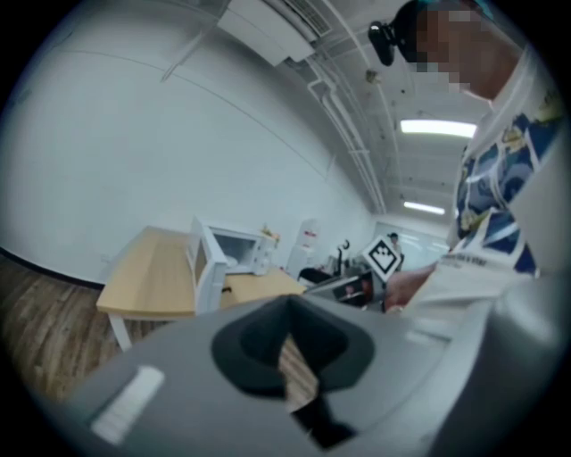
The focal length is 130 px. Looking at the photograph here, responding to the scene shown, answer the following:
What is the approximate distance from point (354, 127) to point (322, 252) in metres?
2.30

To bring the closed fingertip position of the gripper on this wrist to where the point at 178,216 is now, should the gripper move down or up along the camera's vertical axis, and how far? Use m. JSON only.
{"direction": "up", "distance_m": 0.163}

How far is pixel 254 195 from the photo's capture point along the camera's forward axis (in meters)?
1.48

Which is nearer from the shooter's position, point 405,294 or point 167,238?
point 405,294

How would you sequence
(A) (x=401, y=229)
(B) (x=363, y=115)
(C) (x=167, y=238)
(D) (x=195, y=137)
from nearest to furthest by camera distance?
(C) (x=167, y=238) → (D) (x=195, y=137) → (B) (x=363, y=115) → (A) (x=401, y=229)

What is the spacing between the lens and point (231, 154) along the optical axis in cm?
119.8

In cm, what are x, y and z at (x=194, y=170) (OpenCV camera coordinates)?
(-83.0, -51.9, 101.0)

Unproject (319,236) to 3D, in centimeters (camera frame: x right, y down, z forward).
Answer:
(63.6, 14.2, 255.1)

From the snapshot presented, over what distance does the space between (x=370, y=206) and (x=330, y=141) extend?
3447 mm

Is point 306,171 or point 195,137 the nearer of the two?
point 195,137

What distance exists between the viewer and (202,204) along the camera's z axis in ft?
3.70

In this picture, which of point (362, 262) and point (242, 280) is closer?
point (362, 262)

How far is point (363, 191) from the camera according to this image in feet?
12.46

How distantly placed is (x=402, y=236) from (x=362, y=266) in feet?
18.10

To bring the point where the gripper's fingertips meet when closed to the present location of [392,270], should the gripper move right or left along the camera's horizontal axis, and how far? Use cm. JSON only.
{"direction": "right", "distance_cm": 18.3}

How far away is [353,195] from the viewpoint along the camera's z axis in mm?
3308

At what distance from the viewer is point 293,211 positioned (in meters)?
1.94

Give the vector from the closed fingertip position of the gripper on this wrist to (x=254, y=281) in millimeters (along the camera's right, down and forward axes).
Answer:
(-187, 242, 601)

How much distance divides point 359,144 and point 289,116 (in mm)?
1194

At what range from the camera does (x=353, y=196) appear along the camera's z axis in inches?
129.86

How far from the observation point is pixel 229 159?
3.940 feet

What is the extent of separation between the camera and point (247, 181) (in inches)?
54.50

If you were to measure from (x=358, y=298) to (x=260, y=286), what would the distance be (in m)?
0.57

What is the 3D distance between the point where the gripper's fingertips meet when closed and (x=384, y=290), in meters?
0.18

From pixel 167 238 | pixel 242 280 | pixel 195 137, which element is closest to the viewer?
pixel 242 280

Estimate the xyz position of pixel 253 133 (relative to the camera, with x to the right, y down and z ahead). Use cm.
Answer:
(-36.7, -106.0, 128.8)

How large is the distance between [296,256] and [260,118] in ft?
6.25
